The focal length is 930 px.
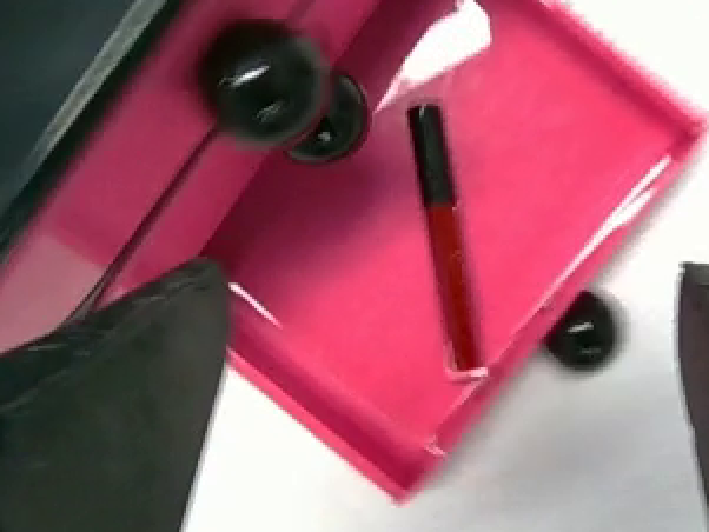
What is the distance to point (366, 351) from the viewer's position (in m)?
0.360

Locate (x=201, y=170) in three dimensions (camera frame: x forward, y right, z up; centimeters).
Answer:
(25.6, -4.1, 2.6)

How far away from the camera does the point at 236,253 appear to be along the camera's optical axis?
1.188 ft

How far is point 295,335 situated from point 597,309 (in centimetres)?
11.5

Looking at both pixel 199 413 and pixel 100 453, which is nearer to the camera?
pixel 100 453

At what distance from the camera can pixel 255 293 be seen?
0.363m

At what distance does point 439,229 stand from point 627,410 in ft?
0.332

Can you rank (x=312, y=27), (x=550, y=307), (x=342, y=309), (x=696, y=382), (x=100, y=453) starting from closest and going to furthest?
(x=100, y=453) < (x=696, y=382) < (x=312, y=27) < (x=550, y=307) < (x=342, y=309)

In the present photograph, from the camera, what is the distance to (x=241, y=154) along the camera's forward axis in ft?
0.896

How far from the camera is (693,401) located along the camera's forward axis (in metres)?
0.133

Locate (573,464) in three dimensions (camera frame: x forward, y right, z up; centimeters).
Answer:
(35.5, 8.4, -7.6)

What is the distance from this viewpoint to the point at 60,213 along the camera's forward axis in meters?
0.203

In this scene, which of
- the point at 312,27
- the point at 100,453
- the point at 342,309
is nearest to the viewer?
the point at 100,453

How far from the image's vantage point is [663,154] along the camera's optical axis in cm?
33.5

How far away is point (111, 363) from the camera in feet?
0.357

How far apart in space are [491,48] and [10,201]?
20.3 cm

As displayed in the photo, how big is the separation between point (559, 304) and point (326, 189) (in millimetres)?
98

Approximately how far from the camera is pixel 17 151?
193 millimetres

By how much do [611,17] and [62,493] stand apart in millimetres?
305

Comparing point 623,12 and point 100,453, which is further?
point 623,12

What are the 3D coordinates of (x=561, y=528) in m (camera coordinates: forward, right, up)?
(0.356, 0.080, -0.100)

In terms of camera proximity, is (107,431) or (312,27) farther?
(312,27)

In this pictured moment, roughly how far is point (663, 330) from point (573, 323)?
0.048 meters
